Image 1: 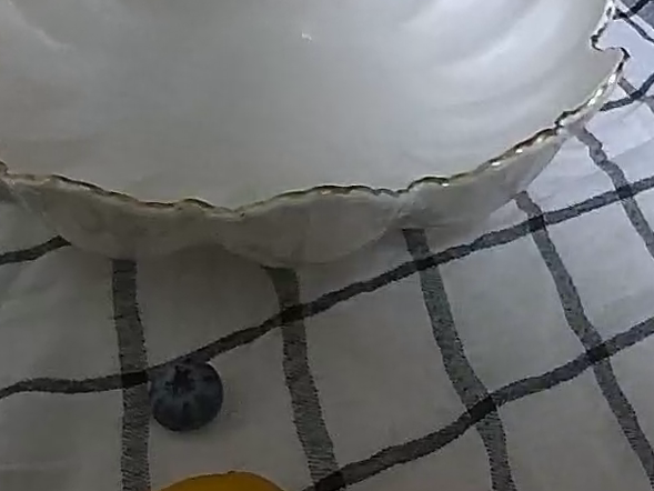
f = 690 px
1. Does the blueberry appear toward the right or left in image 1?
Left.
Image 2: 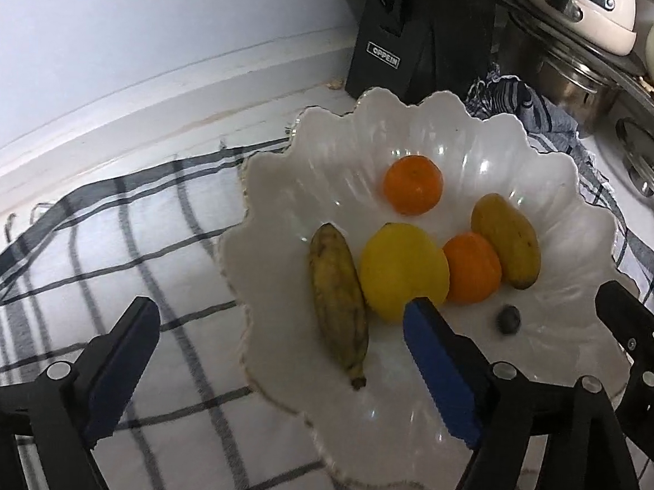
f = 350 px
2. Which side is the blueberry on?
Right.
